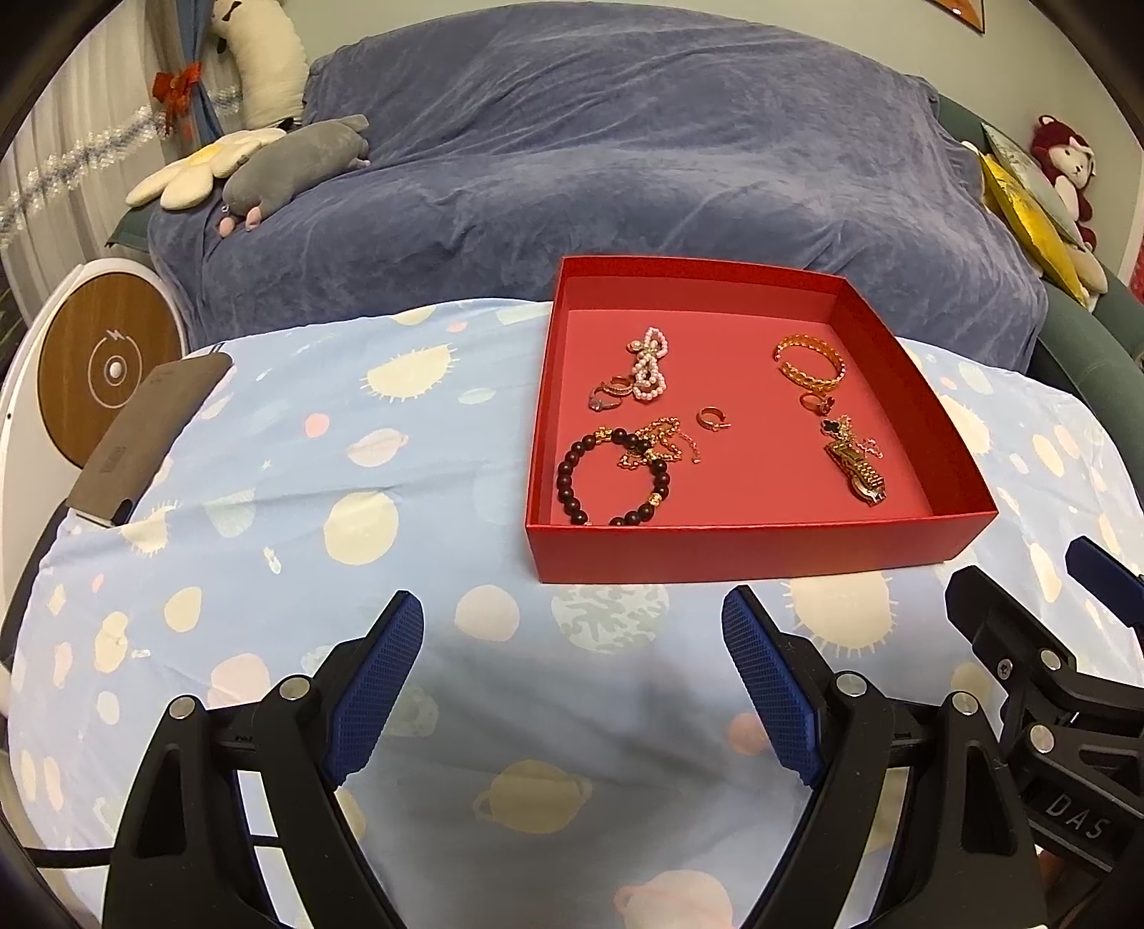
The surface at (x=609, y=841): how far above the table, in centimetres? 0.0 centimetres
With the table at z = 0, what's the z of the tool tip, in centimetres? 6.0 centimetres
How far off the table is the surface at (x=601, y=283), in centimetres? 2.3 centimetres
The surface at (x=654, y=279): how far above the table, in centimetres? 2.9 centimetres
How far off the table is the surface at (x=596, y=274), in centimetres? 3.1 centimetres
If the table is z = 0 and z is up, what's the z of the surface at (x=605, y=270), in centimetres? 3.5 centimetres
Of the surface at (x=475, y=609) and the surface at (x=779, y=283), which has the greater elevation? the surface at (x=779, y=283)
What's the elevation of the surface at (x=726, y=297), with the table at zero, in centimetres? 1.8 centimetres
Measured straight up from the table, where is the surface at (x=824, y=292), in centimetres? 3.6 centimetres
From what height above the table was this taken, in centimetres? 18.5 centimetres
